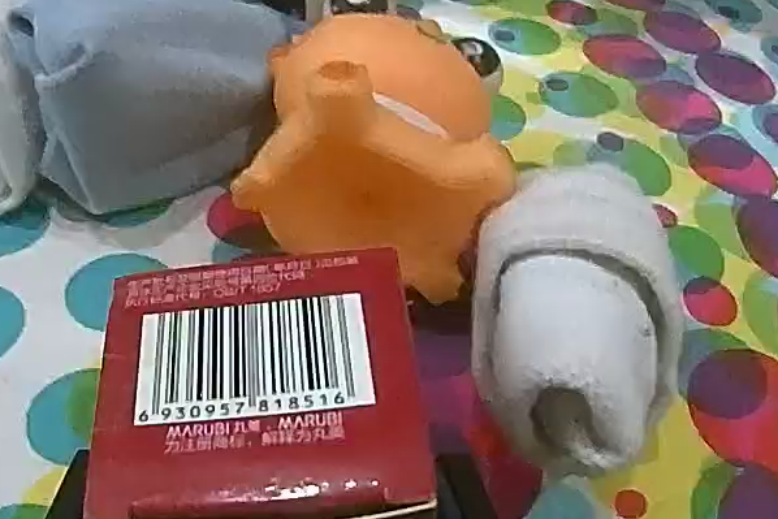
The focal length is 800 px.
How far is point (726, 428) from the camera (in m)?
0.143
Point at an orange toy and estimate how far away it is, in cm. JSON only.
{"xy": [384, 151], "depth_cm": 14.2}
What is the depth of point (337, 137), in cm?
14.3
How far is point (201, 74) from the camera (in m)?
0.179
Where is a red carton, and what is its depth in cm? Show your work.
Pixel: (260, 479)
Endpoints: (92, 455), (426, 430)
Span in pixels = √((426 − 92)² + (455 − 430)²) = 335 px
True span ≈ 4.3 cm
Depth = focal length × true span / span in pixels = 800 × 4.3 / 335 = 10.3 cm
